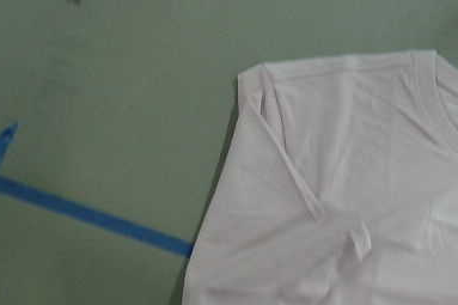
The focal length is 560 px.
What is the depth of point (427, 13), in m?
0.482
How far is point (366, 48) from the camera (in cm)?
45.6
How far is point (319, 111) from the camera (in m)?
0.423
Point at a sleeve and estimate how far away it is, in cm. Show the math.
Position in the image: (269, 255)
Endpoints: (195, 249), (330, 285)
Apparent size = √((330 - 195)² + (285 - 249)²) = 140 px
True size ≈ 9.2 cm
Distance = focal length × true size / apparent size = 560 × 9.2 / 140 = 36.8 cm
